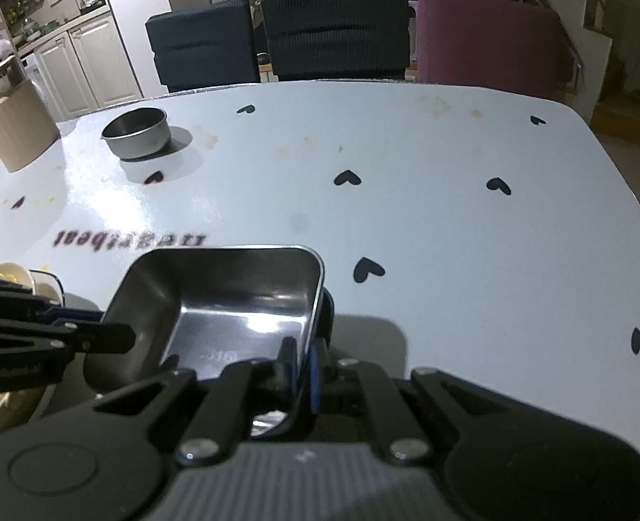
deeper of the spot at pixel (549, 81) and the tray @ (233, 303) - The spot at pixel (549, 81).
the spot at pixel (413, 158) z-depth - 39.0 centimeters.
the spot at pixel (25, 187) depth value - 44.5 centimeters.
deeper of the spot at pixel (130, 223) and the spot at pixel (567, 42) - The spot at pixel (567, 42).
